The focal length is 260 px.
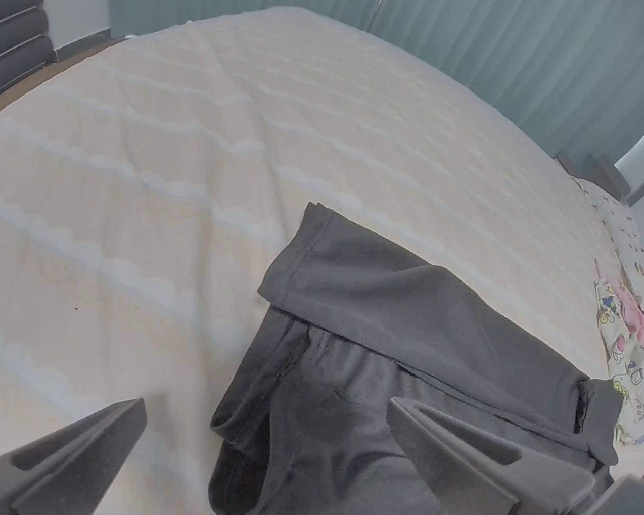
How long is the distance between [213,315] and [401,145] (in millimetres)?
314

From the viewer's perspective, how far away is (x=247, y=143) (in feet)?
0.729

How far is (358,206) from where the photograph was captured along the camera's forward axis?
0.234 meters

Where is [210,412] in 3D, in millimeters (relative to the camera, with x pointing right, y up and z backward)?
(-53, -78, -110)

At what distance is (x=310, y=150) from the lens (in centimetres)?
25.2

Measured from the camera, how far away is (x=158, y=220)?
0.502ft

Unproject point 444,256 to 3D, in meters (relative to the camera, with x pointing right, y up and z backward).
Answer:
(0.117, 0.001, -0.248)

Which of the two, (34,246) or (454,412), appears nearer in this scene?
(34,246)

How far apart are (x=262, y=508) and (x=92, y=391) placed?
4.02 inches

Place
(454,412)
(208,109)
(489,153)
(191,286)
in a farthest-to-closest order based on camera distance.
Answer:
(489,153)
(208,109)
(454,412)
(191,286)

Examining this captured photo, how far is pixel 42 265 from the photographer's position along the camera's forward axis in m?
0.104

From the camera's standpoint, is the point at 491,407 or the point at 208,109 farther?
the point at 208,109

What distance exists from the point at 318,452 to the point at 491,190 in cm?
43.7

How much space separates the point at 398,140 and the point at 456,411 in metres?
0.313

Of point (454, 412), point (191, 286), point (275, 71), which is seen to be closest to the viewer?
point (191, 286)

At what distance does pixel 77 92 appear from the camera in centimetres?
18.7

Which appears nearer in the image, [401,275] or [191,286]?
[191,286]

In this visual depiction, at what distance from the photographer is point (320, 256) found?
0.577ft

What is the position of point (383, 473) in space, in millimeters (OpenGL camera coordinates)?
(42, -124, -127)

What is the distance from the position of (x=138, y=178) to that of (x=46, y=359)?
141 millimetres

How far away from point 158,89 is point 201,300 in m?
0.261

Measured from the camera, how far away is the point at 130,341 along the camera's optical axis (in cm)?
11.0

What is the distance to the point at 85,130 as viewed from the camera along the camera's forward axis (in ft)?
0.551
